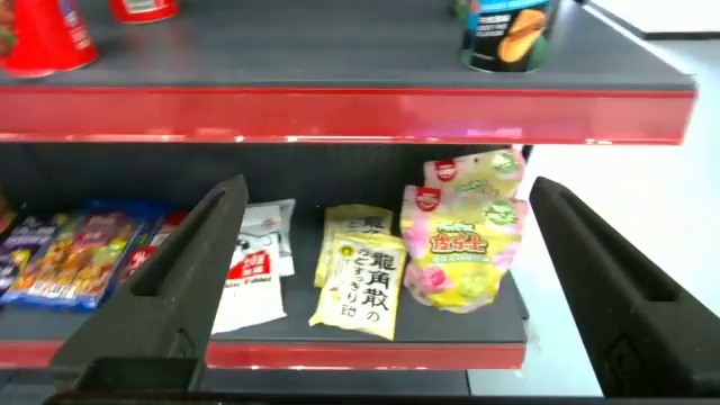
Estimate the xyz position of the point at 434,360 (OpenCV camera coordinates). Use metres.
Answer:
(0.118, 0.248, 0.584)

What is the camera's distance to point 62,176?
2.367 feet

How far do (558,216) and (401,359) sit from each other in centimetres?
53.0

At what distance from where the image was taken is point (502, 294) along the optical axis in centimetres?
63.6

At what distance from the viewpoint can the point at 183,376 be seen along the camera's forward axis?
0.063m

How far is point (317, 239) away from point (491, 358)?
36.2 centimetres

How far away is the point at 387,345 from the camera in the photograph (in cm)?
56.8

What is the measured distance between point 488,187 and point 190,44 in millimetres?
451

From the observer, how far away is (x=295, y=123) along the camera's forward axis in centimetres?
27.8

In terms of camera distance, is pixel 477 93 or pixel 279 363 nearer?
pixel 477 93

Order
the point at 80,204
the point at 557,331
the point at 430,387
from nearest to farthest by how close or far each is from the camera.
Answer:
the point at 80,204
the point at 430,387
the point at 557,331

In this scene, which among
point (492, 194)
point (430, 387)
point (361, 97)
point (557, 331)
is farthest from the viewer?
point (557, 331)

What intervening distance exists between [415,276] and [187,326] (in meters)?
0.533

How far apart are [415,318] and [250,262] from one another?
11.39 inches

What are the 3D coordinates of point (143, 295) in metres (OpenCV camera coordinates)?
(-0.047, 0.020, 0.080)

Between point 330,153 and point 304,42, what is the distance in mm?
353

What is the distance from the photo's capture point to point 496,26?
0.266 m

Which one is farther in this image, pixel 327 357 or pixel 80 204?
pixel 80 204

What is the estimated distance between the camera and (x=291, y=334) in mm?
575

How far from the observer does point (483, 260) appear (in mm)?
547

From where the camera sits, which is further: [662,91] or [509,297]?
[509,297]

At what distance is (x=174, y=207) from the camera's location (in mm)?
776

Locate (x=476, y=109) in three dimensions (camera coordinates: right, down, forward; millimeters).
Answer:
(87, -70, 278)
